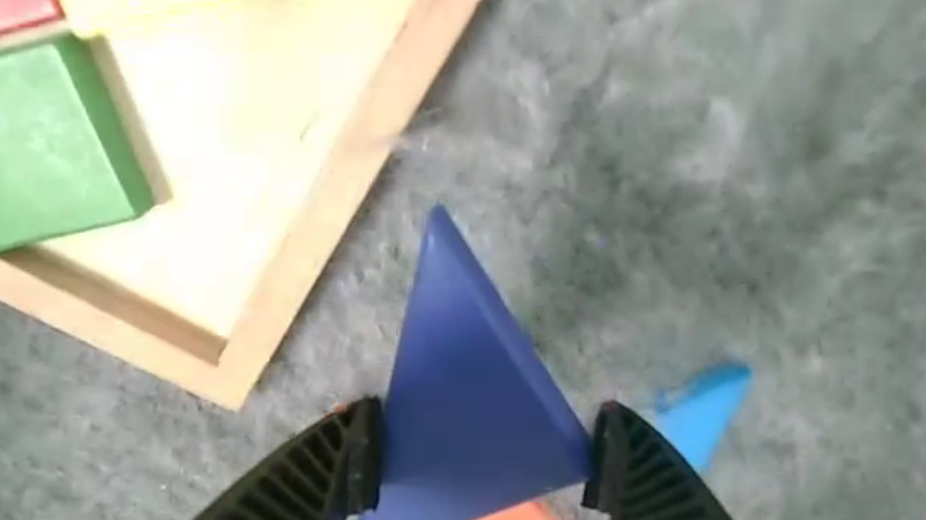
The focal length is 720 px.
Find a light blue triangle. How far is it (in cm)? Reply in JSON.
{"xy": [705, 408], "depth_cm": 16.7}
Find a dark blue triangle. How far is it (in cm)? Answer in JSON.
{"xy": [466, 408], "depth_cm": 11.1}
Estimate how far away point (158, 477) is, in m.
0.190
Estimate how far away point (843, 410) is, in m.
0.177
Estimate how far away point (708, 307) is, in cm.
16.3
